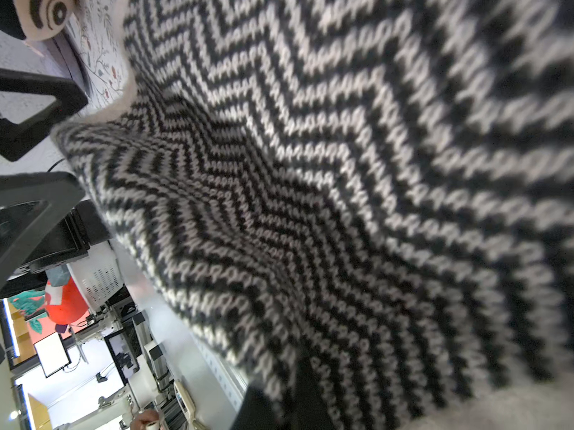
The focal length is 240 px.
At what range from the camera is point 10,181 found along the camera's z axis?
10.3 cm

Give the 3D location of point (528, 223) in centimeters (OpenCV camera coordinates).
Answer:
(5.4, 0.2, 5.5)

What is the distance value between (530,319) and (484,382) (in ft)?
0.07

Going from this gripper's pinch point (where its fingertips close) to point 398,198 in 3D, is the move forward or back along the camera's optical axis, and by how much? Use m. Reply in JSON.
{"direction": "back", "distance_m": 0.024}

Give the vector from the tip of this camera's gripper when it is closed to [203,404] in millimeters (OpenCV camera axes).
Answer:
(-165, 304, 388)

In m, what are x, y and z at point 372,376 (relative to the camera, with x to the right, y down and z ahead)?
(0.028, 0.050, 0.082)

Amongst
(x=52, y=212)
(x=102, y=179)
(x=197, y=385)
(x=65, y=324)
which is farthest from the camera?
(x=65, y=324)

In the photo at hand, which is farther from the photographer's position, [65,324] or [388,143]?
[65,324]

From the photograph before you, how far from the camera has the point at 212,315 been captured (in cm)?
7.6

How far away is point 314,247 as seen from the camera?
9.4cm

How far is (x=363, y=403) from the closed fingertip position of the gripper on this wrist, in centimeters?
3.2

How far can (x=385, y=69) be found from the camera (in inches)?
2.40

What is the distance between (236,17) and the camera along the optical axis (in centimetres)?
8.3

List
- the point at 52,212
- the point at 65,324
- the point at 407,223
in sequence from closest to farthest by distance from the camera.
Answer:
1. the point at 407,223
2. the point at 52,212
3. the point at 65,324

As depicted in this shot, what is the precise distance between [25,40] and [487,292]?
1.446ft

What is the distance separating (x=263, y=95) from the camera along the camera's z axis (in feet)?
0.29

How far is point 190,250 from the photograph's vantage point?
84 millimetres

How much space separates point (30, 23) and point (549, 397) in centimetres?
43.8

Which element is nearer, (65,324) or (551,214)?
(551,214)

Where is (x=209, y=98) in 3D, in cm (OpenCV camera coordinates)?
(-3.4, -4.8, 10.4)

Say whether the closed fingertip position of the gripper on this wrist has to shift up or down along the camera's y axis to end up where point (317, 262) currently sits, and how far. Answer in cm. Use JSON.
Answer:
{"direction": "up", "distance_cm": 3.2}

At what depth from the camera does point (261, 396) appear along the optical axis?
6.4 cm

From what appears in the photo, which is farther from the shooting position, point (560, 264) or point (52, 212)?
point (52, 212)

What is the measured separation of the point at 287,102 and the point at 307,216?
0.04 meters

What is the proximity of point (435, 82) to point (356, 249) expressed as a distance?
0.05 m

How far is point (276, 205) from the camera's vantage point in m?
0.10

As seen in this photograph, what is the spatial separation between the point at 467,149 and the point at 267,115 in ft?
0.21
